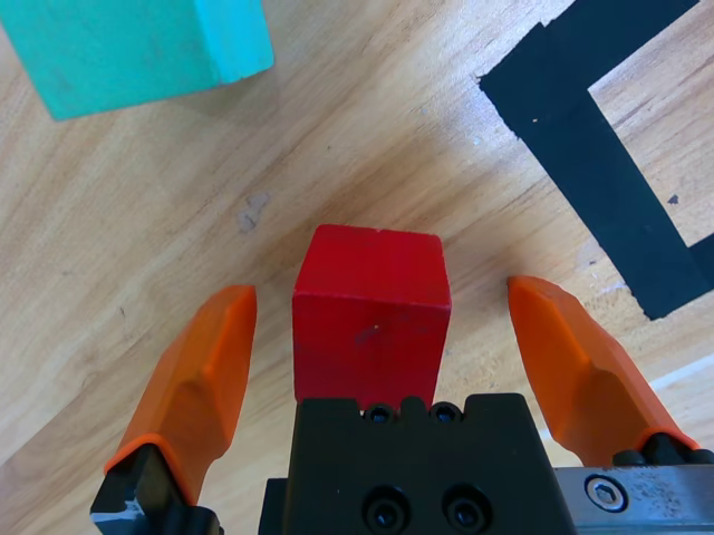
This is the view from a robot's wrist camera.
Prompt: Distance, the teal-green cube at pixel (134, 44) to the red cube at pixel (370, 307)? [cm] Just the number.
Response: 7.3

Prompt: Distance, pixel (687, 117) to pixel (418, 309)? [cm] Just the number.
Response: 9.0

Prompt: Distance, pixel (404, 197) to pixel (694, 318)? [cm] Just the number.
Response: 10.9

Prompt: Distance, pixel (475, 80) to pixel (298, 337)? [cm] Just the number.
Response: 8.3

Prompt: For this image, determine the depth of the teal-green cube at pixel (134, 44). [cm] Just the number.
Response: 8.1

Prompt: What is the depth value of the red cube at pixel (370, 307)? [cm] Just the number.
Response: 10.6

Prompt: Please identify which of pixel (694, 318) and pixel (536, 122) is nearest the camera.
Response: pixel (536, 122)

